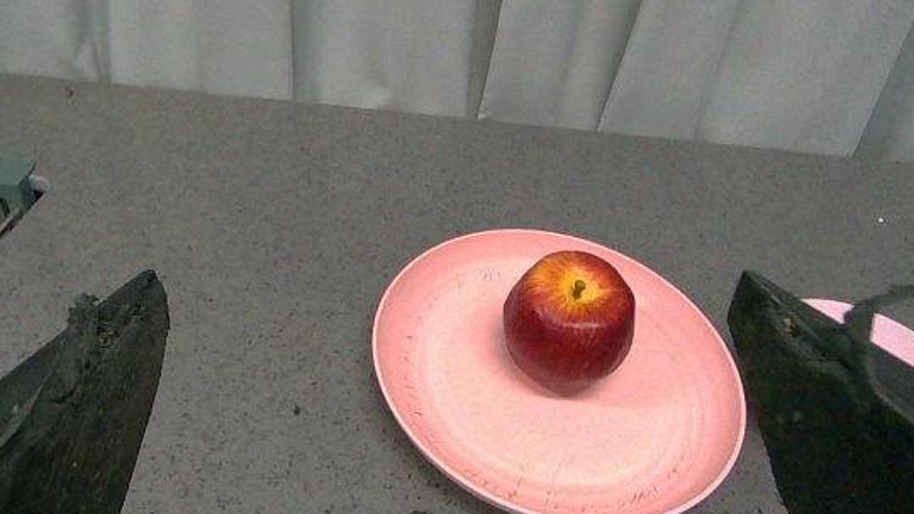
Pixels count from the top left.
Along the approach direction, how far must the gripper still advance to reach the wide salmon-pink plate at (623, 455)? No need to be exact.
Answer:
It's 18 centimetres.
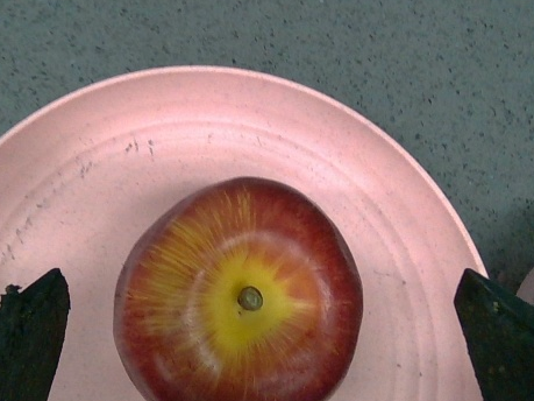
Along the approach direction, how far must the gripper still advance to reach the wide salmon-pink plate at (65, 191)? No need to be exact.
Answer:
It's 9 centimetres.
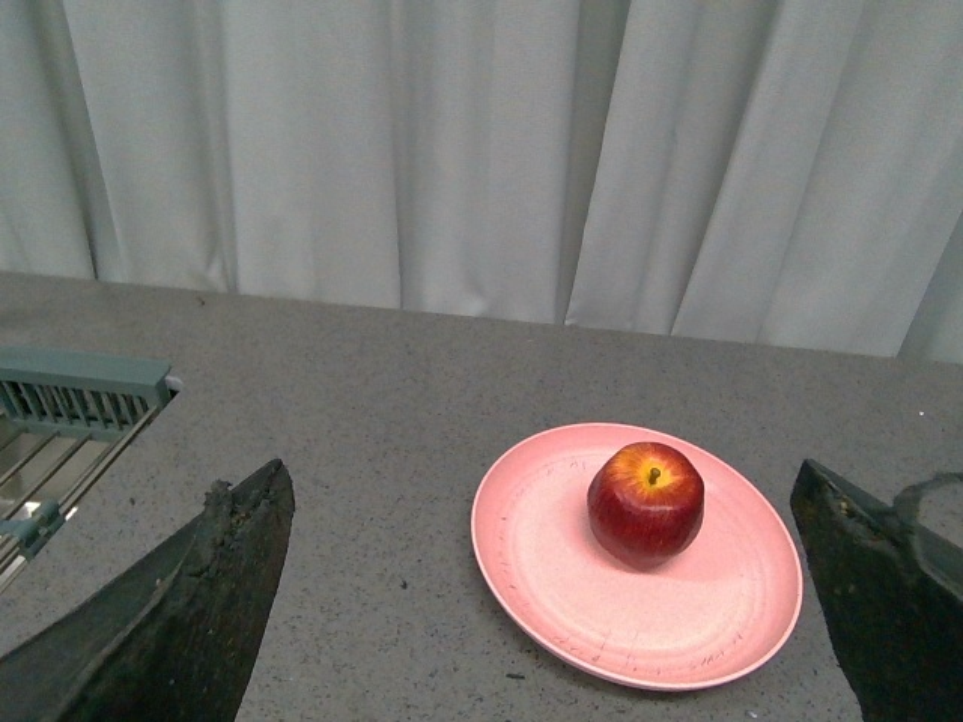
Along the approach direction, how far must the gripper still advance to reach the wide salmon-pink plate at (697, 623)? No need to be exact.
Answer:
It's 18 centimetres.
